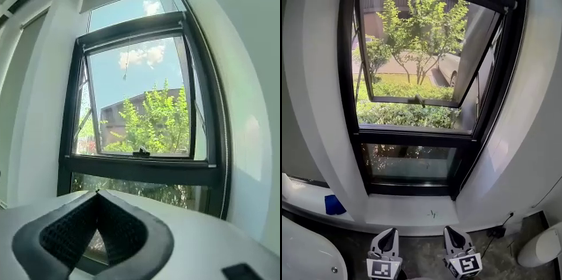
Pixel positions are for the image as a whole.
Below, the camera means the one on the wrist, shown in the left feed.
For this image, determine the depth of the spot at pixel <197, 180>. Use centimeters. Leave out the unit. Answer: 55.4
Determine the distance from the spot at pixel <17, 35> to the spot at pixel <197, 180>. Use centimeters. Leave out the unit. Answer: 206.4
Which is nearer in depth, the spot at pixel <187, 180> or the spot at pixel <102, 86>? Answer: spot at pixel <187, 180>
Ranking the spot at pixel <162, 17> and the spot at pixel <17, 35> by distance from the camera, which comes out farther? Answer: spot at pixel <17, 35>
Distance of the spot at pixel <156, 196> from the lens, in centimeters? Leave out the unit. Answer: 71.2
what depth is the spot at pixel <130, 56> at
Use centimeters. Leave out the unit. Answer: 80.4
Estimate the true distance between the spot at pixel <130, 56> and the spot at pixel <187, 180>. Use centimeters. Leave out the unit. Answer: 78.9
